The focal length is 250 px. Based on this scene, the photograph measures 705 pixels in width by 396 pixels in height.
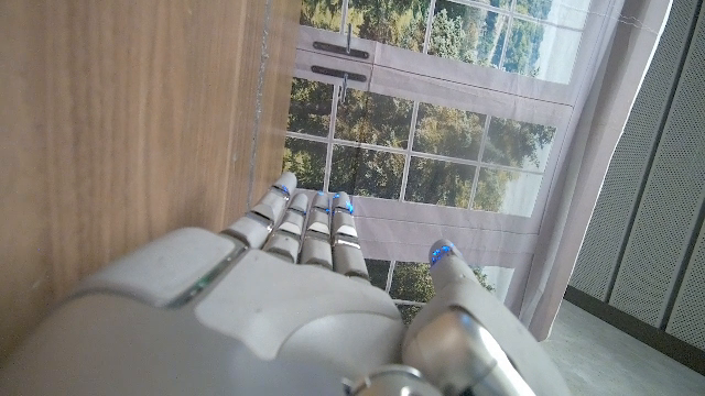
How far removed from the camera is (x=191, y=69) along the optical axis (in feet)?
0.507

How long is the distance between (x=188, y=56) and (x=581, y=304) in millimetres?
1753

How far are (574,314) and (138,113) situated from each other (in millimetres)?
1643

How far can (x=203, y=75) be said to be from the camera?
170 millimetres

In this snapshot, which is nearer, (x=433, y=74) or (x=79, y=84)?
(x=79, y=84)

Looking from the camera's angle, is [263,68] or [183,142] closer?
[183,142]

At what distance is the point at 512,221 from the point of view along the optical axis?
2.297 ft

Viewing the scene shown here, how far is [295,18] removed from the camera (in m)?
0.482

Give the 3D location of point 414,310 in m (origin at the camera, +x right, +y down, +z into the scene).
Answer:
(0.167, 0.277, 0.708)

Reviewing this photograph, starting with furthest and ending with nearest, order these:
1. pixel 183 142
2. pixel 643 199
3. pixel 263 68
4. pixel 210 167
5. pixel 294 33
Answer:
pixel 643 199 > pixel 294 33 > pixel 263 68 > pixel 210 167 > pixel 183 142

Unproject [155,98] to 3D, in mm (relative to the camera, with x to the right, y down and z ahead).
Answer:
(-103, -51, 127)

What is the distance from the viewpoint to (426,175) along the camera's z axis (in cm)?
63.7

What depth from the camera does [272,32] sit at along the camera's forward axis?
13.06 inches

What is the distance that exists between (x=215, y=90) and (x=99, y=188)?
0.385 ft

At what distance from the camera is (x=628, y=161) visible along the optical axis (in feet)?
3.534

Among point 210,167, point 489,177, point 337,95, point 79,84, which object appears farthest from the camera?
point 489,177

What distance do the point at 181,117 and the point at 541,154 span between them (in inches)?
31.65

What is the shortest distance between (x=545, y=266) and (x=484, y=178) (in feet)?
1.073

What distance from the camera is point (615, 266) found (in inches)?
44.08

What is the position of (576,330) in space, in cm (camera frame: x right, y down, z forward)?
(90.5, 47.2, 101.6)

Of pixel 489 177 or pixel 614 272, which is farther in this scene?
pixel 614 272

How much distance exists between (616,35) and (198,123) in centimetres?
94.3

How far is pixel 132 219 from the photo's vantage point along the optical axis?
0.123 metres
